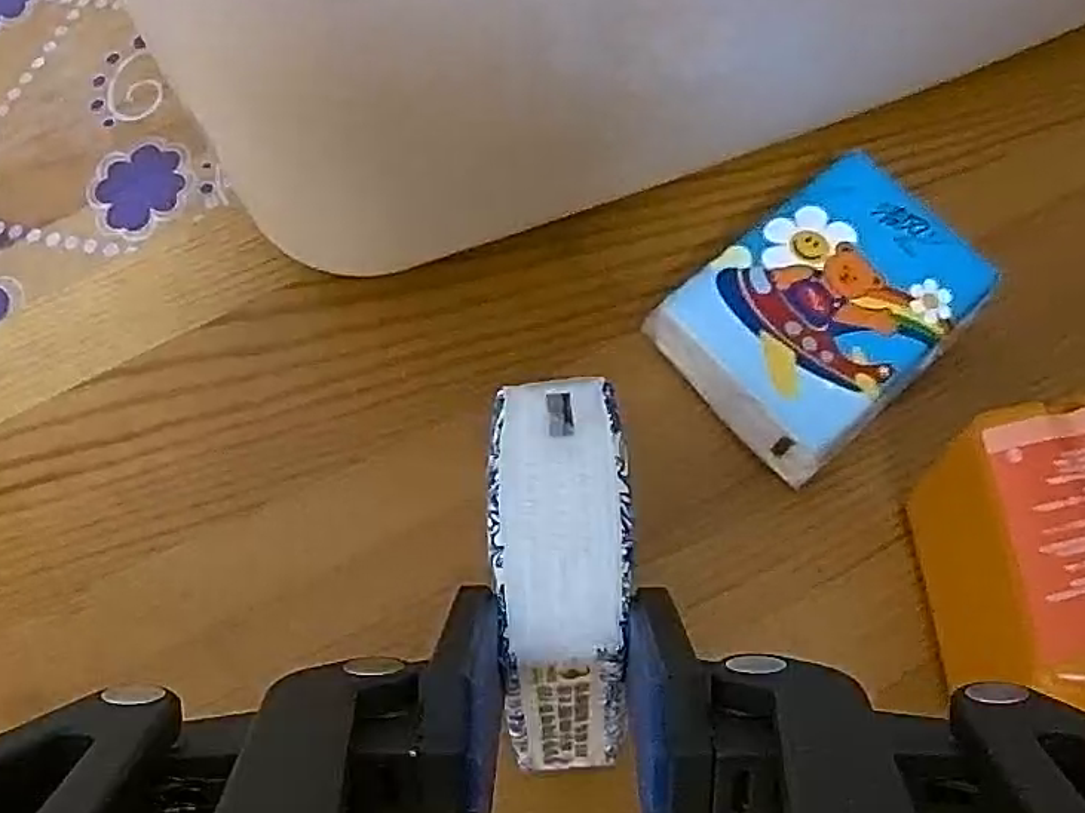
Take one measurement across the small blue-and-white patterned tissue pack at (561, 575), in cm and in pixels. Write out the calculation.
True span ≈ 1.7 cm
Edges: (492, 575), (631, 575)
Span in the image = 631 − 492 = 139 px
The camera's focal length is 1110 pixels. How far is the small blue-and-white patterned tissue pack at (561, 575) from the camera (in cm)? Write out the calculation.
Distance from the camera = focal length × true span / span in the image = 1110 × 1.7 / 139 = 13.6 cm
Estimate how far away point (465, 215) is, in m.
0.252
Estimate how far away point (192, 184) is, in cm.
28.9
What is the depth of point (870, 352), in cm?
24.4
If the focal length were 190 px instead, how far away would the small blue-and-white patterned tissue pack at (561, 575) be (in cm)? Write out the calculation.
Distance from the camera = focal length × true span / span in the image = 190 × 1.7 / 139 = 2.3 cm
